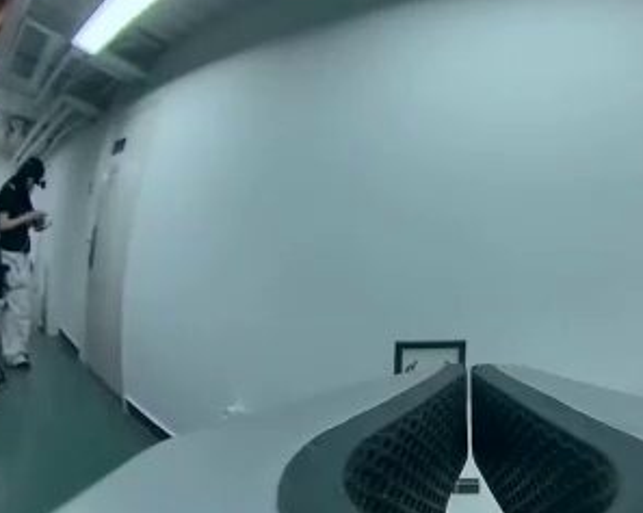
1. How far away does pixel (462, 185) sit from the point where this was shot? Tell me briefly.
That's 0.891 m.
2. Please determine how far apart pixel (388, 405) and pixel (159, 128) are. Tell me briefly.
Just about 2.594 m.
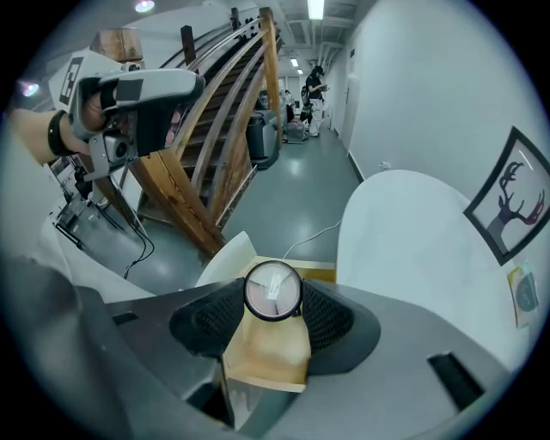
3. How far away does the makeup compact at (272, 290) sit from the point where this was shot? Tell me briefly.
That's 0.095 m.
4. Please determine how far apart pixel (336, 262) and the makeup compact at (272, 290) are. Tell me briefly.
Just about 0.062 m.
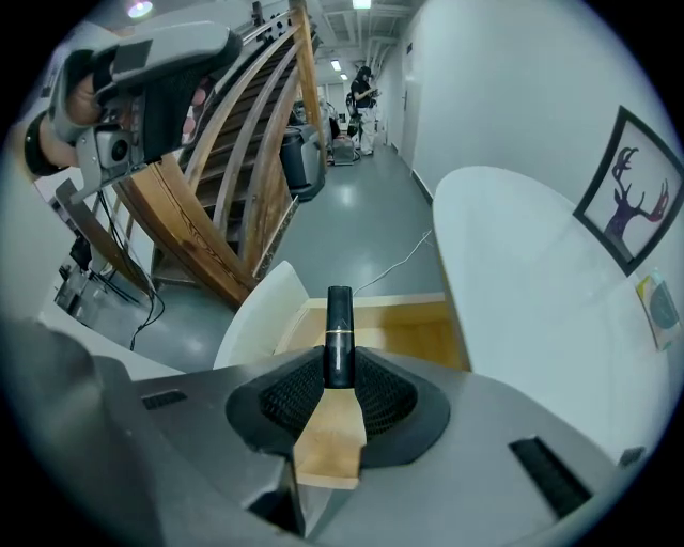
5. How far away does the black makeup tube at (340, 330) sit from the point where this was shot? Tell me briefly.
That's 0.115 m.
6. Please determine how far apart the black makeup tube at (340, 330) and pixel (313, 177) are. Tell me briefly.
Just about 1.797 m.
